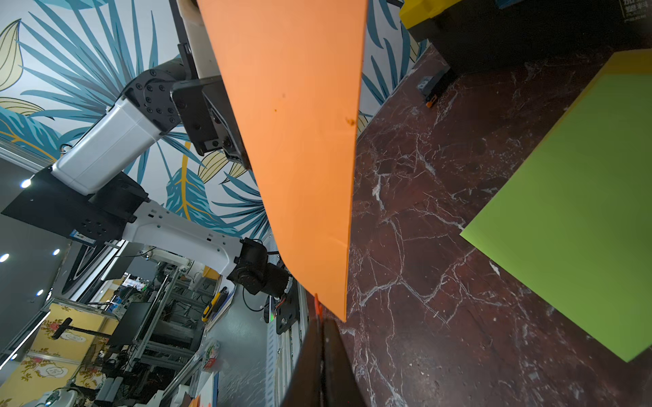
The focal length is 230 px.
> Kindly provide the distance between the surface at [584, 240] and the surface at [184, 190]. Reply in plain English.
Straight-line distance, the surface at [584, 240] to the surface at [184, 190]: 85.3 cm.
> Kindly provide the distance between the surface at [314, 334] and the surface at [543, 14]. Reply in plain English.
Straight-line distance, the surface at [314, 334] to the surface at [543, 14]: 38.8 cm.
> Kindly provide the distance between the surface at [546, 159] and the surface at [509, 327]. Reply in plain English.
Straight-line distance, the surface at [546, 159] to the surface at [509, 327]: 17.1 cm.
